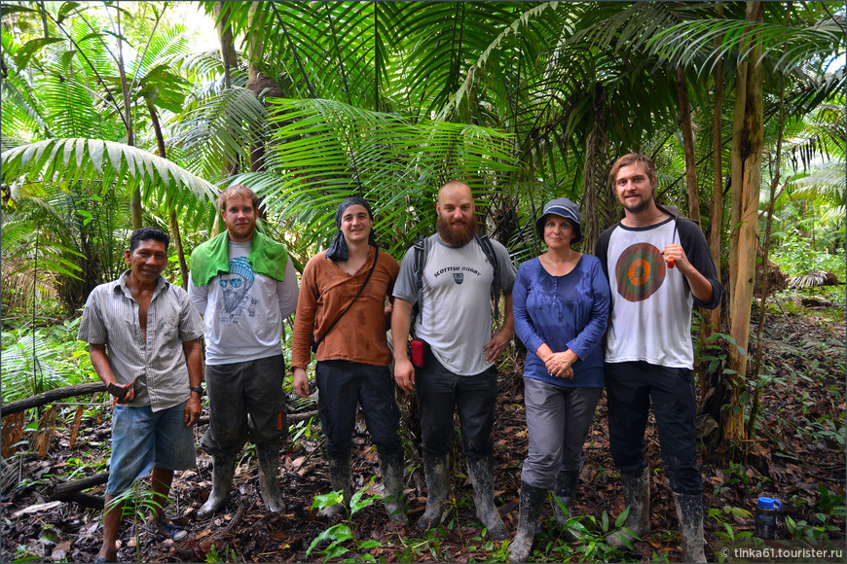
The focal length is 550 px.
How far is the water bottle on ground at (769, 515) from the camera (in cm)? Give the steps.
Endpoints: (769, 497), (762, 538)
True size ≈ 23.1 cm
Size in the image = √((769 − 762)² + (538 − 497)²) = 42 px
Depth = focal length × true size / size in the image = 550 × 23.1 / 42 = 302.5 cm
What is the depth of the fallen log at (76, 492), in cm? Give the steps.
Endpoints: (50, 498), (104, 498)
True size ≈ 32.6 cm
Size in the image = 104 − 50 = 54 px
Depth = focal length × true size / size in the image = 550 × 32.6 / 54 = 332.0 cm
